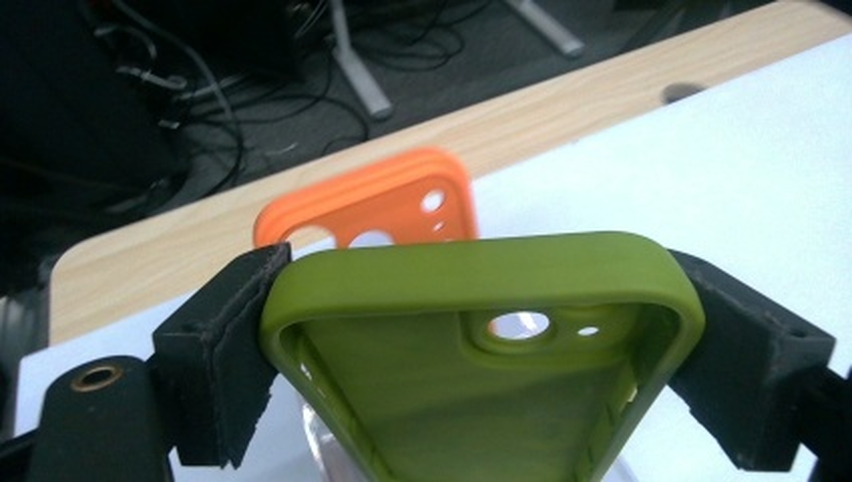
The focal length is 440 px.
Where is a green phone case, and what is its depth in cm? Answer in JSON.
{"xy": [449, 402], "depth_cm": 9.8}
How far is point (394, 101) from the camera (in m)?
1.48
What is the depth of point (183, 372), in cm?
6.4
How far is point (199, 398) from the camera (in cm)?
6.5
